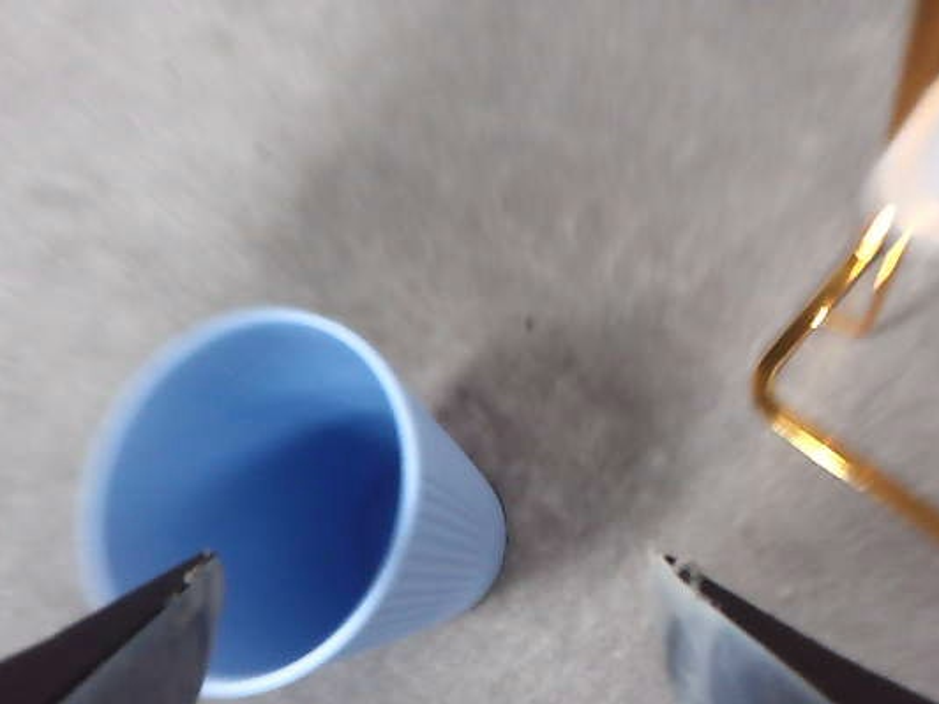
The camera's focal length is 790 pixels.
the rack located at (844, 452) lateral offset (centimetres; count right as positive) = 11.1
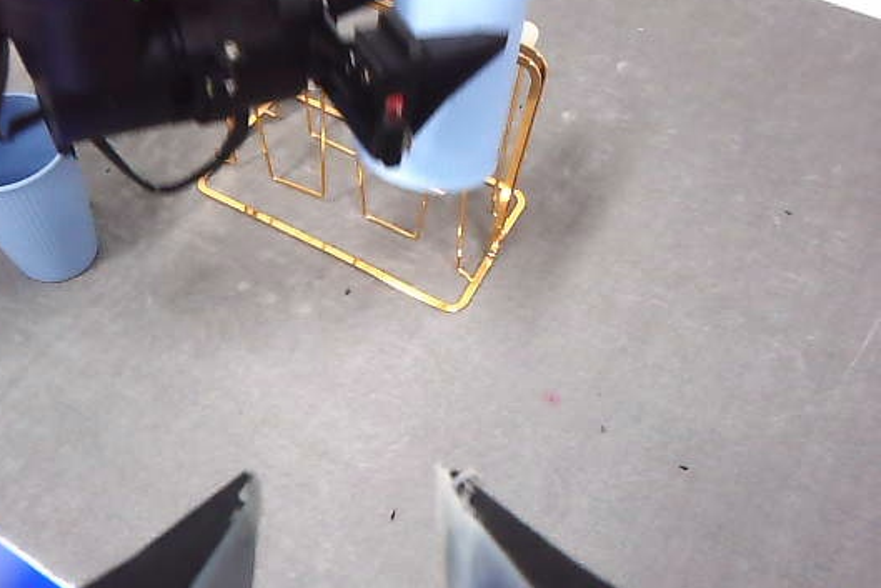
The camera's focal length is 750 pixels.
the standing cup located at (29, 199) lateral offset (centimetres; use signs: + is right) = -19.4
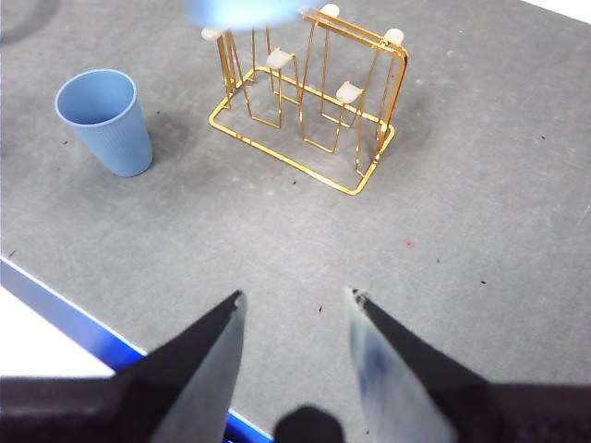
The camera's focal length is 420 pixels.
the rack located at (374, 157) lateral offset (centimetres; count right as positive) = 9.3
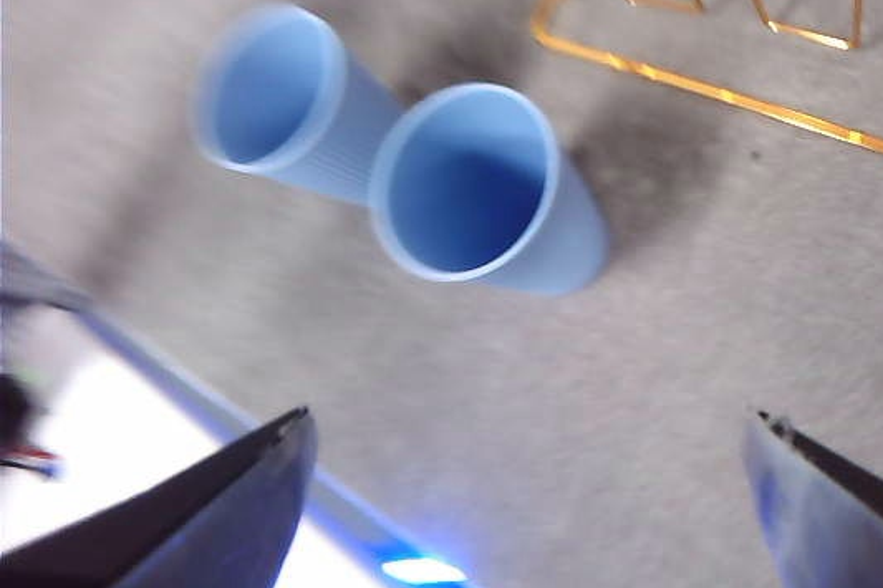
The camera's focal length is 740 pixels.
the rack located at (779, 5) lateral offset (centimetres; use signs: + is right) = 11.9
